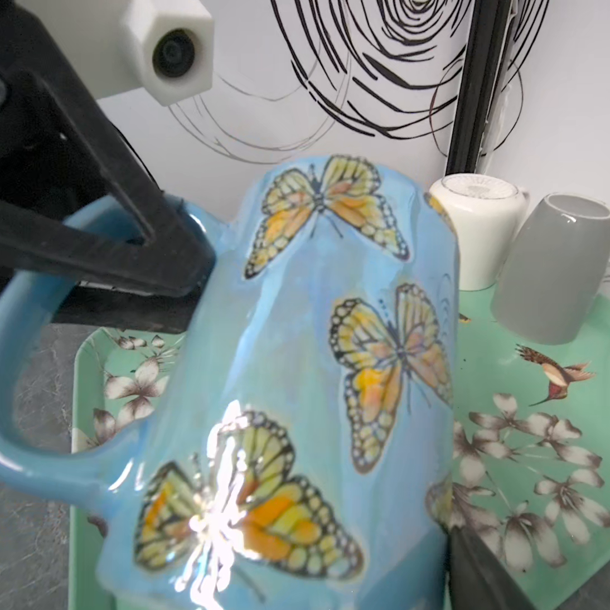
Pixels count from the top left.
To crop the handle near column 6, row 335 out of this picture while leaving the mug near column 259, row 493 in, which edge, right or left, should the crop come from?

left

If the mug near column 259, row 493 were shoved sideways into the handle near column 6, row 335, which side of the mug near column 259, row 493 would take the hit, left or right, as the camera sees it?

left

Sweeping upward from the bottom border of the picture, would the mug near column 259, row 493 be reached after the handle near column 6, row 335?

no

